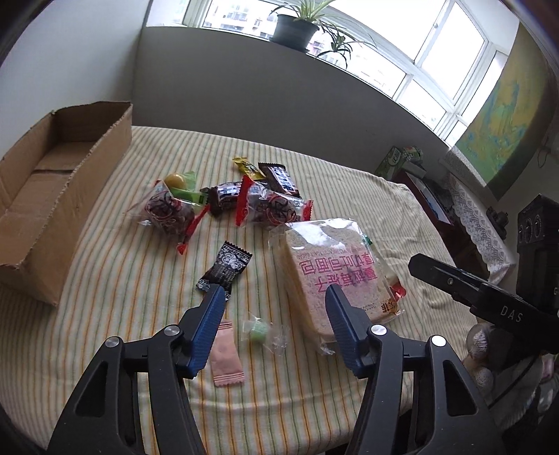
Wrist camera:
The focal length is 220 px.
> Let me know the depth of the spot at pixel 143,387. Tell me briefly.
Roughly 0.096 m from the viewpoint.
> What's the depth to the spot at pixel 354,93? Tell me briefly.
Estimated at 0.645 m.
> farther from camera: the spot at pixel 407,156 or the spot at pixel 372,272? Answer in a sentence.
The spot at pixel 407,156 is more distant.
